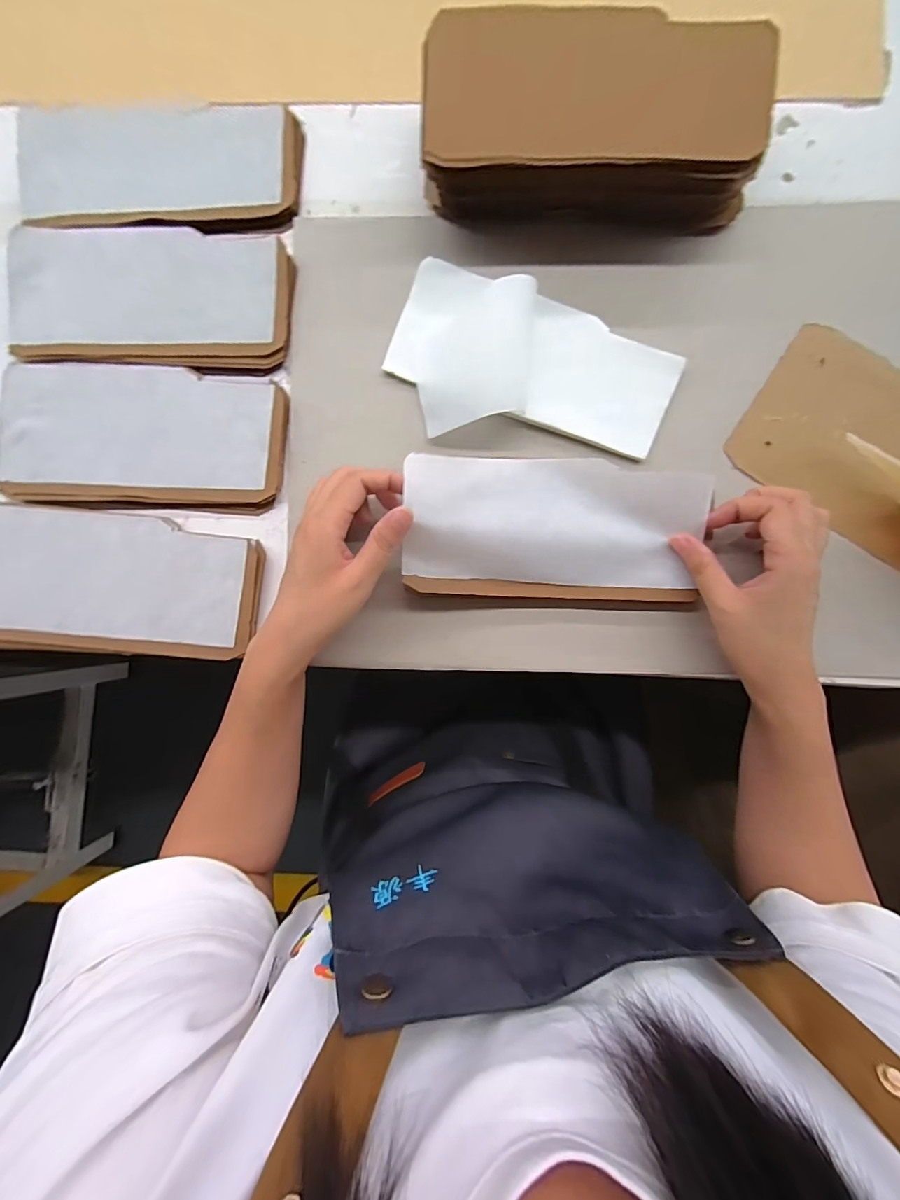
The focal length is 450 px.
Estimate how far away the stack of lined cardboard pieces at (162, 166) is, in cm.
36.4
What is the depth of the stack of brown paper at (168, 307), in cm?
36.0
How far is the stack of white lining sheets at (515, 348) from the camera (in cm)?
34.3
